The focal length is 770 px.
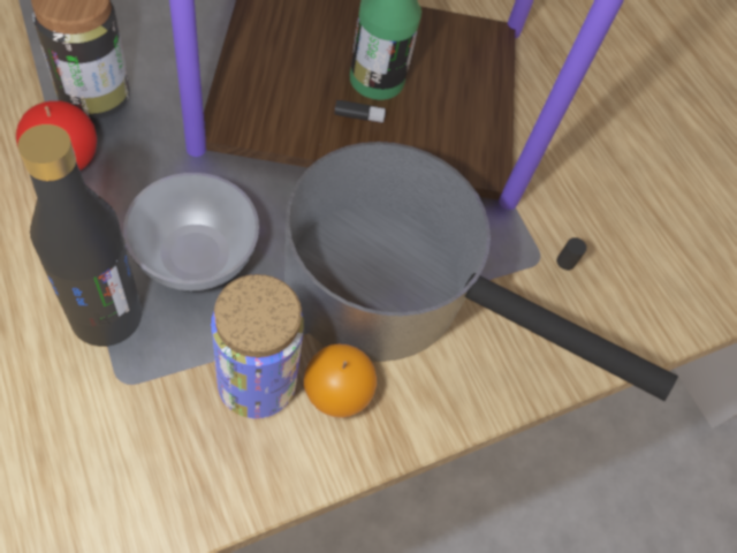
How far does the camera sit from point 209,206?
71.3 cm

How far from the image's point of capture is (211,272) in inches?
27.35

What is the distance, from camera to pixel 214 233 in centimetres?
71.5

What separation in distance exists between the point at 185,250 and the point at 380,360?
203 mm

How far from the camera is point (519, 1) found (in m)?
0.86

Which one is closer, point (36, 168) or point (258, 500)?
point (36, 168)

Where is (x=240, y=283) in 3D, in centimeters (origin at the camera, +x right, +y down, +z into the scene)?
(-9.0, 0.5, 54.4)

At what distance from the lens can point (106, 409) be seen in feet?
2.06

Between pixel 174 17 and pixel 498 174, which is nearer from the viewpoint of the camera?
pixel 174 17

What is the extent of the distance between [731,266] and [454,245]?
29.2 cm

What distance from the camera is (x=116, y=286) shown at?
1.921ft

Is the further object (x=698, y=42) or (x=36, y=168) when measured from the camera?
(x=698, y=42)

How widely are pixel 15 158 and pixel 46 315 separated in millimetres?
173

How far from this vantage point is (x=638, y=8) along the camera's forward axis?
959 millimetres

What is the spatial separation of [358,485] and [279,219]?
262mm

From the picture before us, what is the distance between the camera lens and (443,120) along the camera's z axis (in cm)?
80.8

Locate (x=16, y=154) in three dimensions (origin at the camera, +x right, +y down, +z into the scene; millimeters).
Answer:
(-334, -115, 735)
